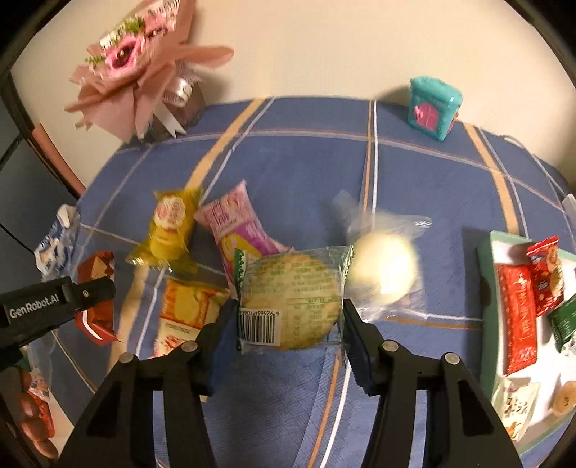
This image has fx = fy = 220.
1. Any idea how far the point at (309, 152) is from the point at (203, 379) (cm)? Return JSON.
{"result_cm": 27.2}
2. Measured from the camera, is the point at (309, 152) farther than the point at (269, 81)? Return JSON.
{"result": false}
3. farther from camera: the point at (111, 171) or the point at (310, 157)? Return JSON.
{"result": "point at (111, 171)"}
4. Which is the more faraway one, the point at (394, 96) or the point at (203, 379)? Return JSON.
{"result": "point at (394, 96)"}
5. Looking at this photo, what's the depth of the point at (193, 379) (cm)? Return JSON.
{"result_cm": 6.0}
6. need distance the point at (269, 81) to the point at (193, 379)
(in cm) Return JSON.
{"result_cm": 48.2}
